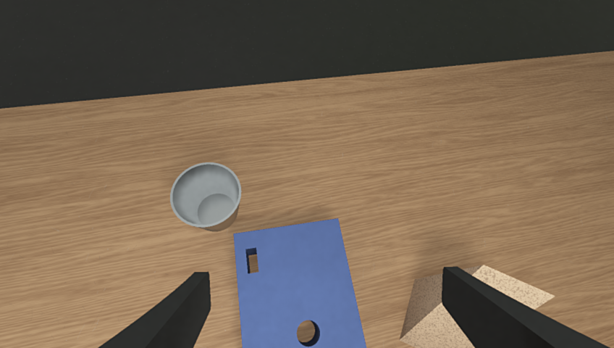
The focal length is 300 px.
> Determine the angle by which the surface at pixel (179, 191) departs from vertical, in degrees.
10
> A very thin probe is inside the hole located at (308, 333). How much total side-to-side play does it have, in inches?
1
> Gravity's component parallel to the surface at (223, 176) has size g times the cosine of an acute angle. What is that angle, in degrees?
10
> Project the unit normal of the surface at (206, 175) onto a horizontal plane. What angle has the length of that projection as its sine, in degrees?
80
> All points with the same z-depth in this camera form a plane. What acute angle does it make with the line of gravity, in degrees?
65
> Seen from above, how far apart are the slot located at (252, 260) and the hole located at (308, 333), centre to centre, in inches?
4
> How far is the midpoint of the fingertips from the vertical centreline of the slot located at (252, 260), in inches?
3
